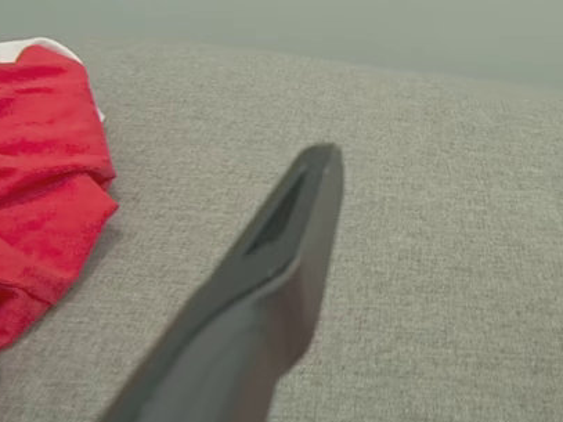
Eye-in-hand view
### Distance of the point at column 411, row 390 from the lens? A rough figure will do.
23 cm

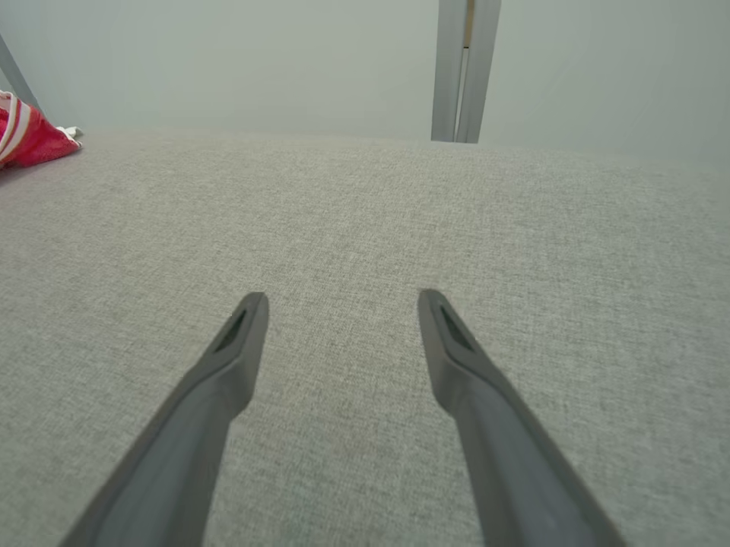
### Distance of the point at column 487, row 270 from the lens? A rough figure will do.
18 cm

